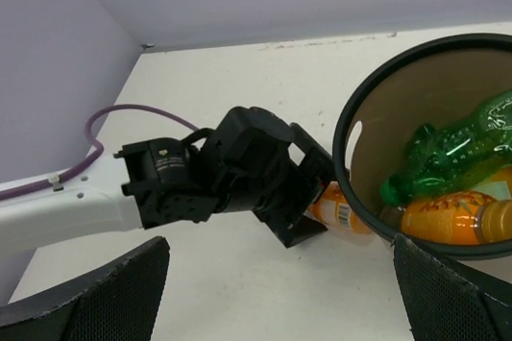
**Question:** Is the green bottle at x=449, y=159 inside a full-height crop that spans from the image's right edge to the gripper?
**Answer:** Yes.

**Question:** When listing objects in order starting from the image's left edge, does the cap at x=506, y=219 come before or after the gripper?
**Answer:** After.

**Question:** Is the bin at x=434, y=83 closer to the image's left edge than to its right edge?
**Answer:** No.

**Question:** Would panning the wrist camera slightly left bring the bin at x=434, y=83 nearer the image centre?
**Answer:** No.

